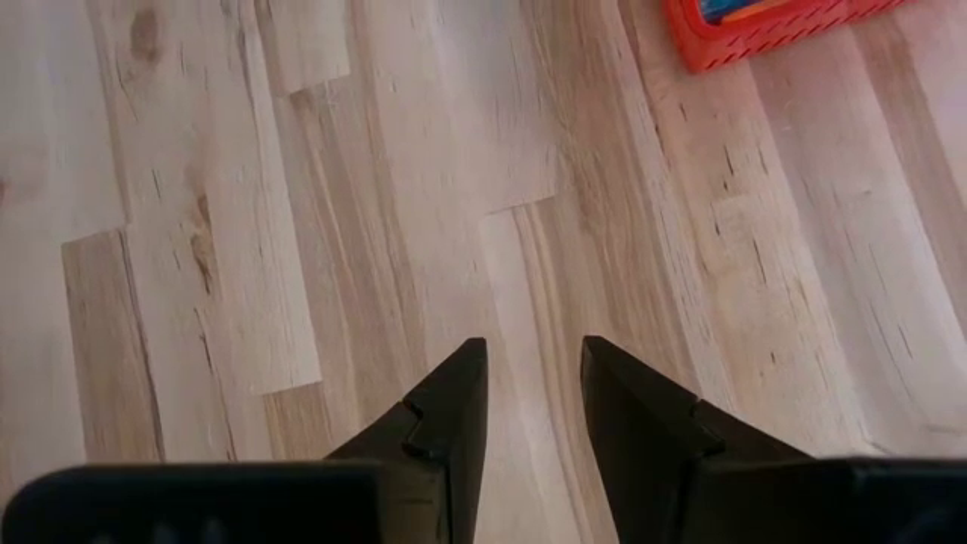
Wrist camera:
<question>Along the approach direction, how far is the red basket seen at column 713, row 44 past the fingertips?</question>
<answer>approximately 0.110 m</answer>
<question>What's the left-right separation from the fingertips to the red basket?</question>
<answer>right 0.073 m</answer>
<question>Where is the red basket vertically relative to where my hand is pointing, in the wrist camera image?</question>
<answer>up 0.073 m</answer>
